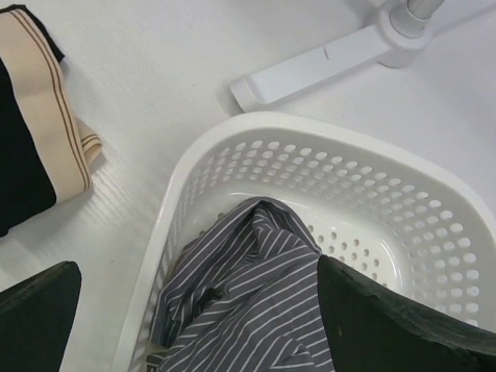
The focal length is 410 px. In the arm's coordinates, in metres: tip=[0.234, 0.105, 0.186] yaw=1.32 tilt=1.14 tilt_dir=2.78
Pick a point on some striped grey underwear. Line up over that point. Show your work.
Striped grey underwear: pixel (245, 364)
Going straight down, the gripper lands at: (160, 293)
Gap right in the image: about 0.046 m
Gap up in the image: about -0.043 m
Image right, in the arm's axes = (cos(yaw), sin(yaw)) = (cos(1.32), sin(1.32)) = (0.248, 0.969)
Image up, in the arm's axes = (-sin(yaw), cos(yaw)) = (-0.969, 0.248)
Move = gap right * image right + gap up * image up = 0.046 * (0.248, 0.969) + (-0.043) * (-0.969, 0.248) = (0.053, 0.034) m
Target = tip + move = (0.234, 0.105) + (0.053, 0.034) = (0.287, 0.139) m
Distance to move = sqrt(0.053^2 + 0.034^2) = 0.063 m
Already lined up (within 0.02 m)? 0.063 >= 0.02, so no
